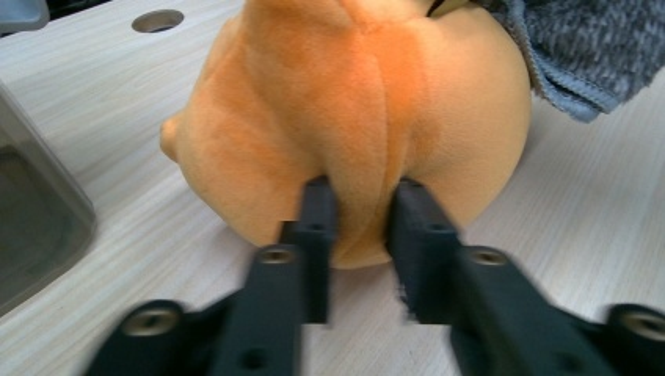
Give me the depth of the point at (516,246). 17.1 cm
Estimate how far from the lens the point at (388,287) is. 15.9 cm
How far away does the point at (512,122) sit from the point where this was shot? 11.1 cm
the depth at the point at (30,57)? 29.3 cm
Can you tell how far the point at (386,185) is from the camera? 9.5 cm
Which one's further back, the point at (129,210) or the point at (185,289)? the point at (129,210)
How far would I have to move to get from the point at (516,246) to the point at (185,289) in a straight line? 16.3 cm
